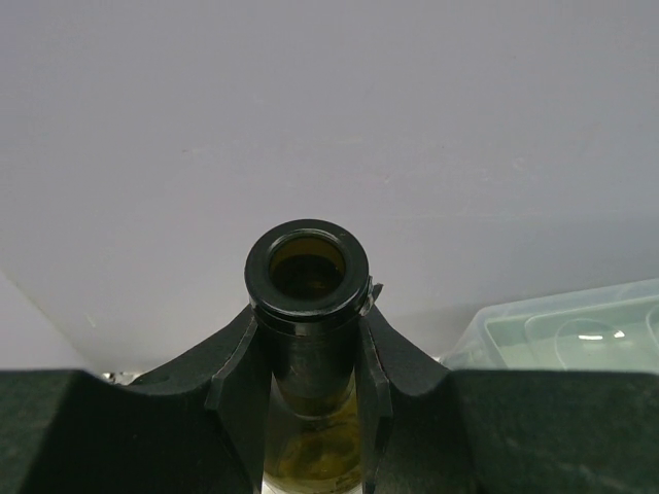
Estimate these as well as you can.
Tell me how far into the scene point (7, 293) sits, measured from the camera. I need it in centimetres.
38.1 cm.
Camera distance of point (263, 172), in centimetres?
31.7 cm.
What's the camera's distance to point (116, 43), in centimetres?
24.3 cm.
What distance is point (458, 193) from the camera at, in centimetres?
33.9 cm.
